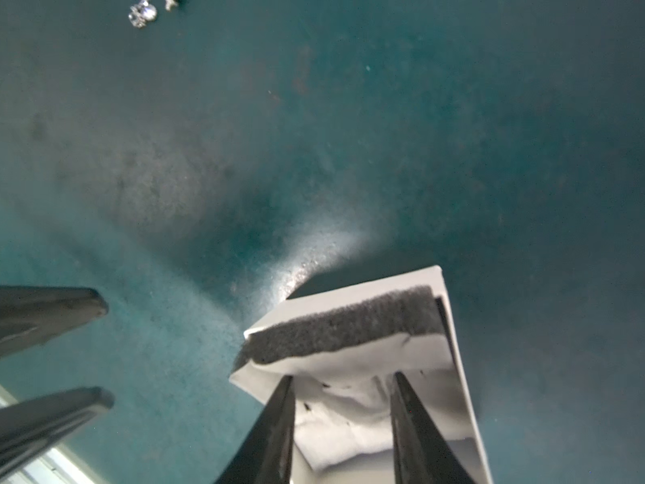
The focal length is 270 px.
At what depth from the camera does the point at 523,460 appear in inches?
4.38

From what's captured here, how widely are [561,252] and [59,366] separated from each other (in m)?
0.287

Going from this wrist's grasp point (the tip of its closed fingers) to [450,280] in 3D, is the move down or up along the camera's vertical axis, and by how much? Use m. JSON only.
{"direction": "up", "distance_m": 0.034}

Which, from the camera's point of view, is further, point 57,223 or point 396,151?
point 57,223

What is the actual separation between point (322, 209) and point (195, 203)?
0.066 m

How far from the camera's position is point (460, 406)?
9.9cm

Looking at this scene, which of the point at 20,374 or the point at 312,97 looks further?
the point at 20,374

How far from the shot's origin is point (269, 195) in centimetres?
12.6

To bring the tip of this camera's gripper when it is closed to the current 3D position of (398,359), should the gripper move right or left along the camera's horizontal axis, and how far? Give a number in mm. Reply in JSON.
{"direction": "right", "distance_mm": 19}

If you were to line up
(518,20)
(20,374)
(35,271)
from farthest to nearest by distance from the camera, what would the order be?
(20,374) > (35,271) > (518,20)

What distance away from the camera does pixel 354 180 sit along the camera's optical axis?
0.113m

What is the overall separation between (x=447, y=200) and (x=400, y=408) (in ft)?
0.232

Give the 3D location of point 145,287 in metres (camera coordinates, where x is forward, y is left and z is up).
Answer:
(0.158, 0.098, -0.023)

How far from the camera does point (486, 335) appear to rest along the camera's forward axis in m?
0.107

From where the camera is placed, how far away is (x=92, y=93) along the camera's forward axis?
14.6 centimetres

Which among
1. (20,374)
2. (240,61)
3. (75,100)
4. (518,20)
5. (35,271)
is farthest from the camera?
(20,374)

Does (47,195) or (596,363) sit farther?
(47,195)

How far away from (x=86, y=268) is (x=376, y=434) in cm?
18.1

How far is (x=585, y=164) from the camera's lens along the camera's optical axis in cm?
8.9

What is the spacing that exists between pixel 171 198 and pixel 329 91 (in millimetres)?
94

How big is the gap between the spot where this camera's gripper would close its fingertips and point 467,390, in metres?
0.053

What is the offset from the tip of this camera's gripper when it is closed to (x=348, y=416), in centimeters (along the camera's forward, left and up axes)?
(1.0, -0.4, -1.4)

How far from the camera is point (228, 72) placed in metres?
0.123

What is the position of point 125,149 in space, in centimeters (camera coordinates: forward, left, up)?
(14.6, 10.2, 4.5)

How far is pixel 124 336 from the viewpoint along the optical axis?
16.9 centimetres

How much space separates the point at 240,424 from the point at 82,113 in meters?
0.178

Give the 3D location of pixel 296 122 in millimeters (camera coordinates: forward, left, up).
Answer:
(117, 11, 48)
